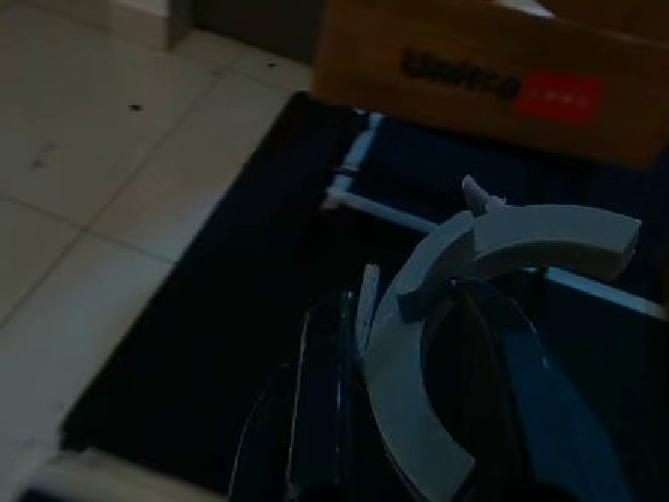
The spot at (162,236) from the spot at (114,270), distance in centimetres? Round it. The direct distance between the spot at (162,236) and the spot at (114,270) works out to 10 centimeters.
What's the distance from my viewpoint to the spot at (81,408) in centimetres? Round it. The photo places the spot at (81,408) at a depth of 82 centimeters.
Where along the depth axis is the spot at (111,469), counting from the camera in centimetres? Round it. From the viewpoint of this photo, the spot at (111,469) is 77 centimeters away.
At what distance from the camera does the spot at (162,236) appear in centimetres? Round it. The spot at (162,236) has a depth from the camera of 101 centimeters.
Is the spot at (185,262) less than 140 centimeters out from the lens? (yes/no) Yes
